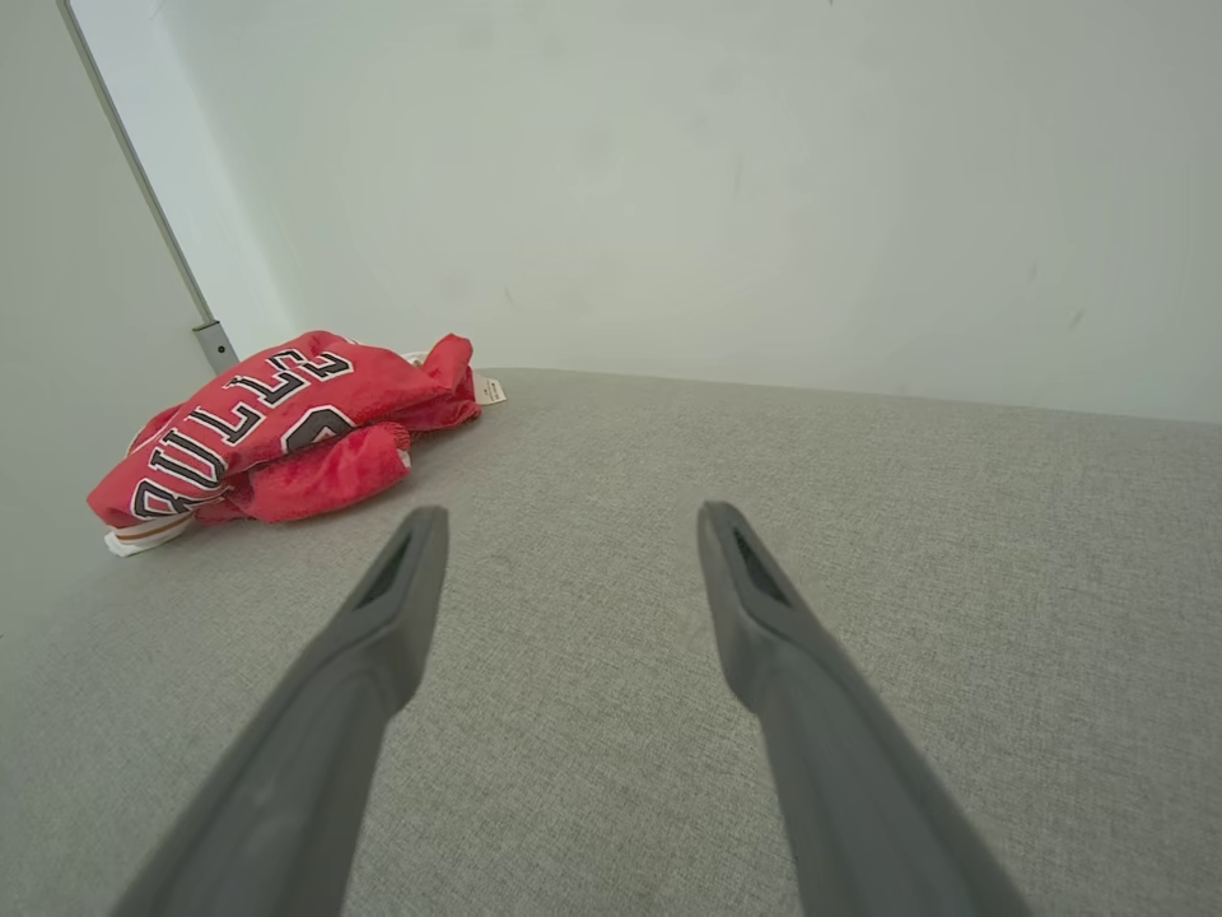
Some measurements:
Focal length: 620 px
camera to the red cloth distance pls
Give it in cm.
37.7

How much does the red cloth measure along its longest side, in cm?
26.1

